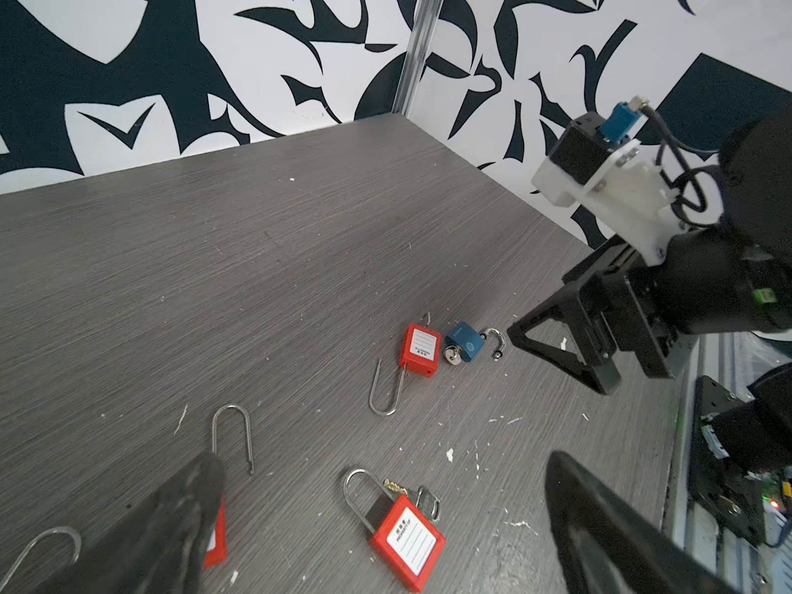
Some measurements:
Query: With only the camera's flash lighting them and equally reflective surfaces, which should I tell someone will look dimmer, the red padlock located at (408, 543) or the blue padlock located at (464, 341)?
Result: The blue padlock
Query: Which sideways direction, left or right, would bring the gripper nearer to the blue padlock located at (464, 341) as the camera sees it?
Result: Right
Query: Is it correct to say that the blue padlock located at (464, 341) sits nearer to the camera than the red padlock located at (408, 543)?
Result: No
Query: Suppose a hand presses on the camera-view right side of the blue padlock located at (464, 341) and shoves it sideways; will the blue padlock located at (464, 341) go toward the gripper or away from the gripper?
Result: Toward the gripper
